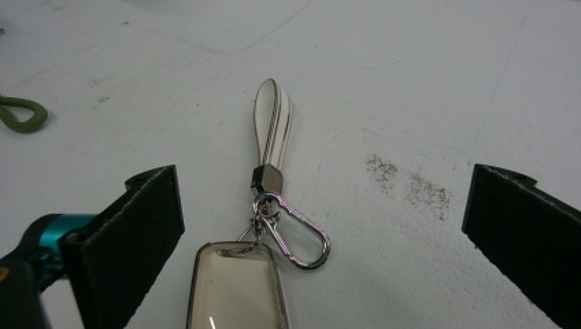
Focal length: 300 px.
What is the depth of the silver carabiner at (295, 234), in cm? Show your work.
Actual size ≈ 4.6 cm
Edges: (257, 196), (324, 262)
Size in the image = sqrt((324 - 257)^2 + (262 - 196)^2) = 94 px
Distance = focal length * actual size / size in the image = 300 * 4.6 / 94 = 14.7 cm
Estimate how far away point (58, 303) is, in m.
0.136
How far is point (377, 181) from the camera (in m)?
0.172
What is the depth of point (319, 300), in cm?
13.3
